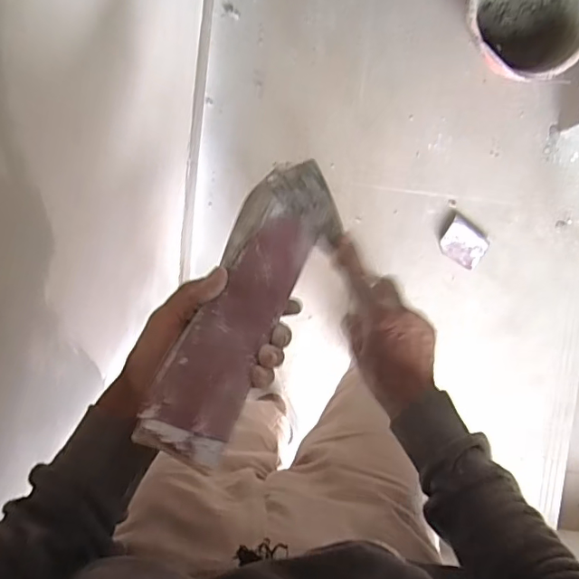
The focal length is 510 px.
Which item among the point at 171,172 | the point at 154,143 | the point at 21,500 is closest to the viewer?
the point at 21,500

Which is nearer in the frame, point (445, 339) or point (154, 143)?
point (154, 143)

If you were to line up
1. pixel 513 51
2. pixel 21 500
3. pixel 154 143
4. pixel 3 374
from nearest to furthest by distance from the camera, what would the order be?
pixel 21 500 → pixel 3 374 → pixel 154 143 → pixel 513 51

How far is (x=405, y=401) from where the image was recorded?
1.445 ft

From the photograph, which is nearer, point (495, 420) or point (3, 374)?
point (3, 374)

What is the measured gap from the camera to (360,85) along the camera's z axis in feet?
3.726

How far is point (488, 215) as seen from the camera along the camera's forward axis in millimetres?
1158

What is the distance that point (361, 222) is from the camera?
115.7 centimetres

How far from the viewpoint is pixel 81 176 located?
1.873ft

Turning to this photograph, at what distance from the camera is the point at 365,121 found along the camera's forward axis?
1147mm

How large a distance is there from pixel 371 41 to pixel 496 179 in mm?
409

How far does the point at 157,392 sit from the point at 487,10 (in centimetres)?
110.2

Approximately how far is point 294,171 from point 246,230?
0.091 meters

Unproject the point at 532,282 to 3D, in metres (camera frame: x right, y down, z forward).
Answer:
(0.563, -0.016, 1.153)

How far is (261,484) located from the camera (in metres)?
0.453

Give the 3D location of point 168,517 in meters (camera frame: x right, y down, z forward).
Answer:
(-0.093, 0.176, 0.401)

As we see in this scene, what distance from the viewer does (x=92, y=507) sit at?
360 mm

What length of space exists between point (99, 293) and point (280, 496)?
0.360 metres

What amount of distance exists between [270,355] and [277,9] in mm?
977

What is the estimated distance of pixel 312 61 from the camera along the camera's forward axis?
1.139m

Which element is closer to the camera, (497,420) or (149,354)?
(149,354)

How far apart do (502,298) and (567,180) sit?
11.88 inches

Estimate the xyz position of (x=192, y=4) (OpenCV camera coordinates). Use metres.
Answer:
(-0.168, -0.500, 0.939)
